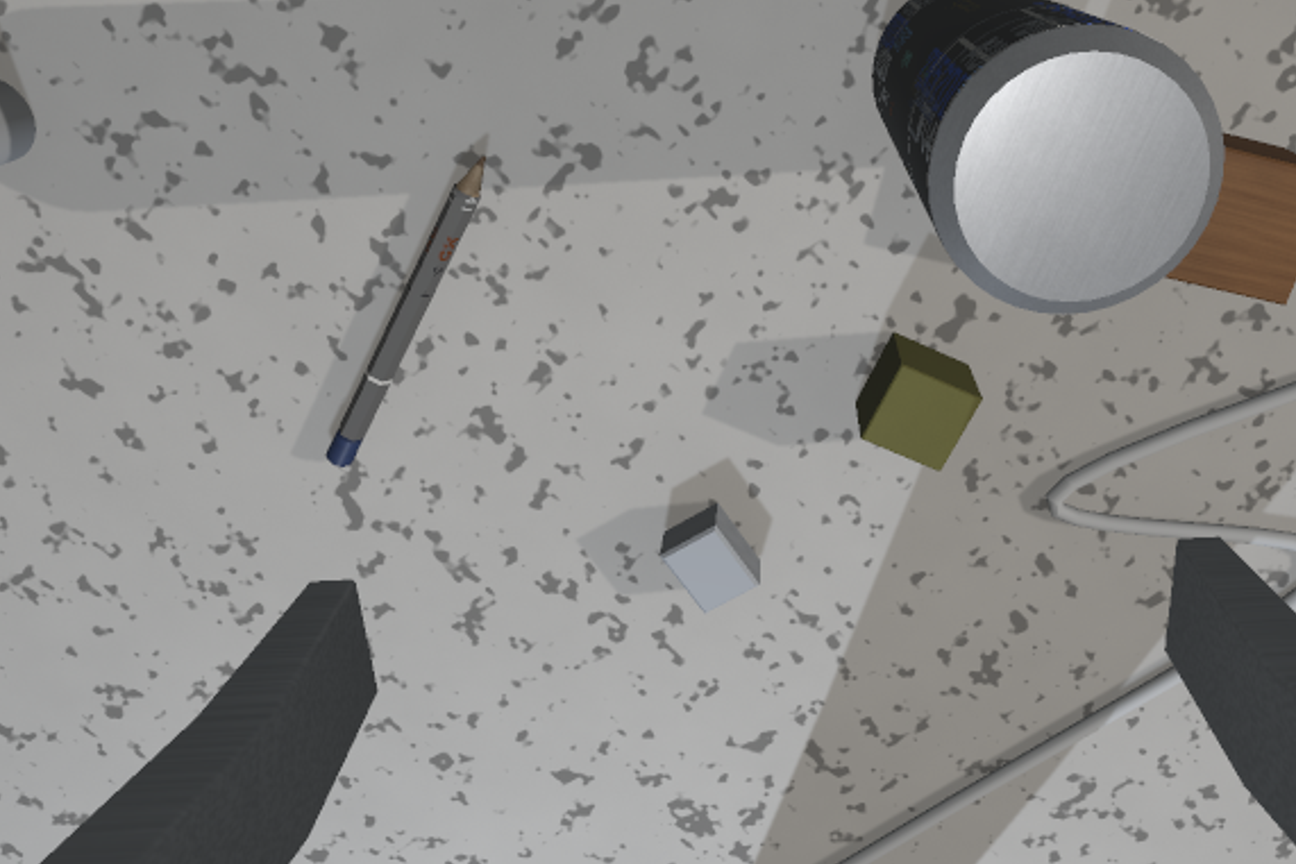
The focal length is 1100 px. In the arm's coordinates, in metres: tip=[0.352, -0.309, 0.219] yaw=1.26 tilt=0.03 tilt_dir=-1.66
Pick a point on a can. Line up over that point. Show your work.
Can: at (1047, 144)
Going straight down, the gripper lands at: (775, 116)
Gap right in the image ≈ 0.048 m
Gap up in the image ≈ 0.018 m (measured parallel to the ground, though from here the point appears below the landing spot)
Image right, in the arm's axes = (cos(yaw), sin(yaw)) = (cos(1.26), sin(1.26)) = (0.306, 0.952)
Image up, in the arm's axes = (-sin(yaw), cos(yaw)) = (-0.952, 0.306)
Move = gap right * image right + gap up * image up = 0.048 * (0.306, 0.952) + 0.018 * (-0.952, 0.306) = (-0.002, 0.051) m
Goal = tip + move = (0.352, -0.309) + (-0.002, 0.051) = (0.350, -0.258) m
Length of the move = sqrt((-0.002)^2 + 0.051^2) = 0.051 m
Lined up to begin with (within 0.02 m)? 0.051 >= 0.02, so no
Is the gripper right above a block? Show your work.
Block: at (1260, 223)
Going straight down, the gripper lands at: (775, 116)
Gap right in the image ≈ 0.129 m
Gap up in the image ≈ -0.027 m
Image right, in the arm's axes = (cos(yaw), sin(yaw)) = (cos(1.26), sin(1.26)) = (0.306, 0.952)
Image up, in the arm's axes = (-sin(yaw), cos(yaw)) = (-0.952, 0.306)
Move = gap right * image right + gap up * image up = 0.129 * (0.306, 0.952) + (-0.027) * (-0.952, 0.306) = (0.065, 0.115) m
Goal = tip + move = (0.352, -0.309) + (0.065, 0.115) = (0.417, -0.194) m
Length of the move = sqrt(0.065^2 + 0.115^2) = 0.132 m
Lined up (within 0.02 m)? 0.132 >= 0.02, so no
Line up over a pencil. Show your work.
Pencil: at (407, 316)
Going straight down, the gripper lands at: (775, 116)
Gap right in the image ≈ -0.115 m
Gap up in the image ≈ -0.056 m
Image right, in the arm's axes = (cos(yaw), sin(yaw)) = (cos(1.26), sin(1.26)) = (0.306, 0.952)
Image up, in the arm's axes = (-sin(yaw), cos(yaw)) = (-0.952, 0.306)
Move = gap right * image right + gap up * image up = -0.115 * (0.306, 0.952) + (-0.056) * (-0.952, 0.306) = (0.018, -0.127) m
Goal = tip + move = (0.352, -0.309) + (0.018, -0.127) = (0.370, -0.436) m
Length of the move = sqrt(0.018^2 + (-0.127)^2) = 0.128 m
Lined up to begin with (within 0.02 m)? 0.128 >= 0.02, so no
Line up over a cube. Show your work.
Cube: at (918, 402)
Going straight down, the gripper lands at: (775, 116)
Gap right in the image ≈ 0.039 m
Gap up in the image ≈ -0.082 m
Image right, in the arm's axes = (cos(yaw), sin(yaw)) = (cos(1.26), sin(1.26)) = (0.306, 0.952)
Image up, in the arm's axes = (-sin(yaw), cos(yaw)) = (-0.952, 0.306)
Move = gap right * image right + gap up * image up = 0.039 * (0.306, 0.952) + (-0.082) * (-0.952, 0.306) = (0.090, 0.012) m
Goal = tip + move = (0.352, -0.309) + (0.090, 0.012) = (0.442, -0.297) m
Length of the move = sqrt(0.090^2 + 0.012^2) = 0.091 m
Lined up to begin with (within 0.02 m)? 0.091 >= 0.02, so no
